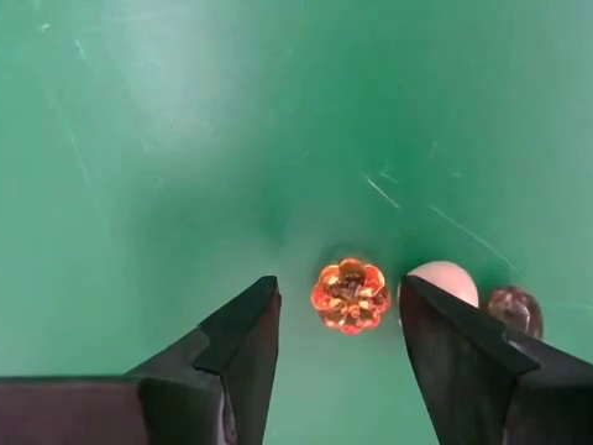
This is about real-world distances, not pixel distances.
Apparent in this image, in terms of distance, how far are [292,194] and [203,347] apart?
0.209 feet

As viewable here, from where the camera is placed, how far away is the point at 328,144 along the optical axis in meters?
0.117

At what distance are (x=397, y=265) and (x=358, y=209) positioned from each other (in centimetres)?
2.3

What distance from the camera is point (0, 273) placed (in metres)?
0.128

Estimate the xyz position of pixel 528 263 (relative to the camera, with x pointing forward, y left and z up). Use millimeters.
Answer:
(129, -76, -14)

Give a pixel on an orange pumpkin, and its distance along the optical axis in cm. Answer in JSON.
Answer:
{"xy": [351, 294], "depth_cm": 12.3}

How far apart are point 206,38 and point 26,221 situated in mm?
78

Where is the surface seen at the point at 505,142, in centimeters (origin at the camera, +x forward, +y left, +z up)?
(11.7, -6.2, 2.4)

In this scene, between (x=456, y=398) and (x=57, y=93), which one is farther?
(x=57, y=93)

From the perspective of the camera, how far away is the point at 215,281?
5.15 inches

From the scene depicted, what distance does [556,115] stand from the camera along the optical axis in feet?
0.375

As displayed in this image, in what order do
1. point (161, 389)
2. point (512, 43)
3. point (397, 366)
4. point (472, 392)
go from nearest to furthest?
point (161, 389)
point (472, 392)
point (512, 43)
point (397, 366)

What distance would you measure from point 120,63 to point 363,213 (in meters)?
0.081

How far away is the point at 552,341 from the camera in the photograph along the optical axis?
0.453 feet

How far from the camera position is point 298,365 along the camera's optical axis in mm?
143

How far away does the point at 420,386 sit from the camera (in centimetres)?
9.2

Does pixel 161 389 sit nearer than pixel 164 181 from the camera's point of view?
Yes

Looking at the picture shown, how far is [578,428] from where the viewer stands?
45 millimetres
